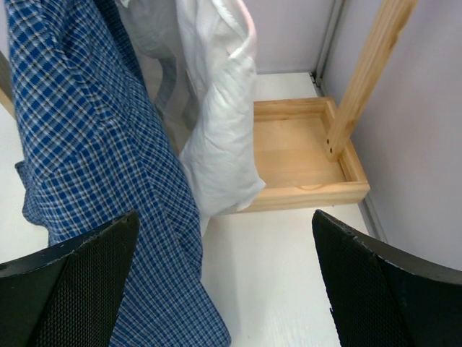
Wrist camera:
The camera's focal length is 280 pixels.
Is the white collared shirt @ (217, 108) less than 7 inches from where the fingers end?

yep

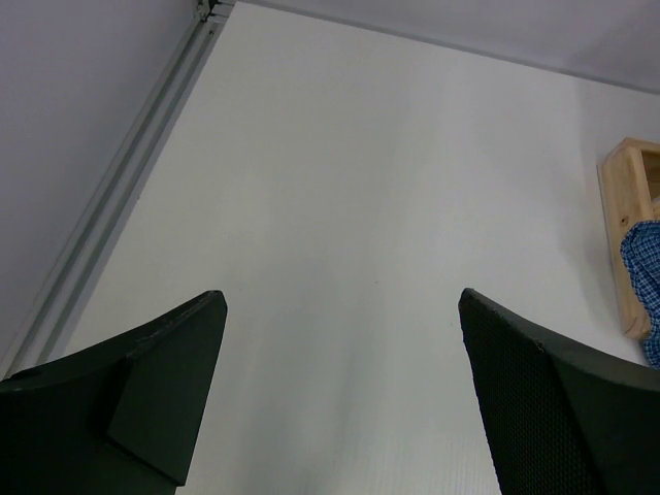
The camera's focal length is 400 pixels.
Is the shirt @ (645, 279) less than 12 inches from where the fingers end?

nope

